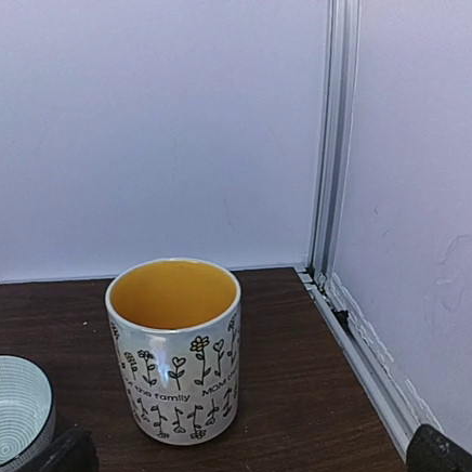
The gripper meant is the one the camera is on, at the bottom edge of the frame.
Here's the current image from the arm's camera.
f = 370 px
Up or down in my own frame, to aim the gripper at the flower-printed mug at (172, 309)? Down.
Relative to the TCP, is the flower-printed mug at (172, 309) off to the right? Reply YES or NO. NO.
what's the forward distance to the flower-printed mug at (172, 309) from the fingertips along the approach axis 17.3 centimetres.
